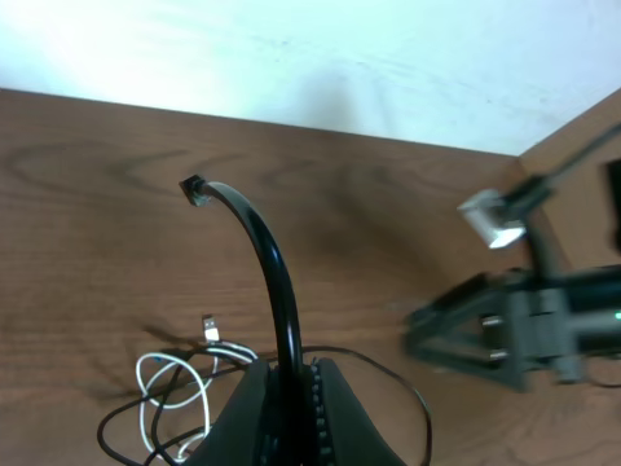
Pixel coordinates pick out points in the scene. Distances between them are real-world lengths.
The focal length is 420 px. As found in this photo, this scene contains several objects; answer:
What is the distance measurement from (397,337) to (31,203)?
0.48 meters

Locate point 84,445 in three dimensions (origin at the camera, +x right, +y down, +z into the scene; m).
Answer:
(-0.202, 0.191, 0.365)

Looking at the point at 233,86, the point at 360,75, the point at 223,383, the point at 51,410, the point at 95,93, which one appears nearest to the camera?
the point at 51,410

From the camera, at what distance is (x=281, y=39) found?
20.24 inches

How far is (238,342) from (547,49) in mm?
646

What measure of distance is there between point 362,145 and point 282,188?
20.9cm

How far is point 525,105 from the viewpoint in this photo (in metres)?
0.81

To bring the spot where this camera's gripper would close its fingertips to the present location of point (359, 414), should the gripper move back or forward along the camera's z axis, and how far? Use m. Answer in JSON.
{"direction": "back", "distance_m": 0.028}

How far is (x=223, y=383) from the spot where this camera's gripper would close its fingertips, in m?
0.39

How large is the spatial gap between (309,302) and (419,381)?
0.19m

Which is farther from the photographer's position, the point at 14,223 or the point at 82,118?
the point at 82,118

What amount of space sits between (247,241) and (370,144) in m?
0.33

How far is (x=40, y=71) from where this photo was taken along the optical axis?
46.1 cm

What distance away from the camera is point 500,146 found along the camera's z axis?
3.113 ft

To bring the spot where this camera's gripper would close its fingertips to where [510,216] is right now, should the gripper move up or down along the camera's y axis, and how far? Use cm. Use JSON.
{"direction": "up", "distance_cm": 4.5}

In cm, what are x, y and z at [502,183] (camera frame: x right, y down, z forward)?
(41.6, -10.8, 92.7)

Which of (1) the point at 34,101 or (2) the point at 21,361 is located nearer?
(2) the point at 21,361

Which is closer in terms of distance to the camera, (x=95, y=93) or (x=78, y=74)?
(x=78, y=74)

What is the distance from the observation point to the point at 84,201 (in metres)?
0.46

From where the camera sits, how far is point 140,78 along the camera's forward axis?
0.51 metres

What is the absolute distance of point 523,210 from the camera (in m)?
0.28

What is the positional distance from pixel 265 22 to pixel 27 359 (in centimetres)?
42.9

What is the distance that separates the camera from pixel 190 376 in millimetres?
436

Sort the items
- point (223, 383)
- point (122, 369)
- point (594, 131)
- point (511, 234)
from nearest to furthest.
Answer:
1. point (511, 234)
2. point (122, 369)
3. point (223, 383)
4. point (594, 131)

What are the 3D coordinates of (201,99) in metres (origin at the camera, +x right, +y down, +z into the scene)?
(-0.150, -0.183, 0.569)

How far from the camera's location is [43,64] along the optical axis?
45.4cm

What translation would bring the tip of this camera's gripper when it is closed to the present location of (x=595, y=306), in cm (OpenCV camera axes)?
(18.7, 1.3, 17.8)
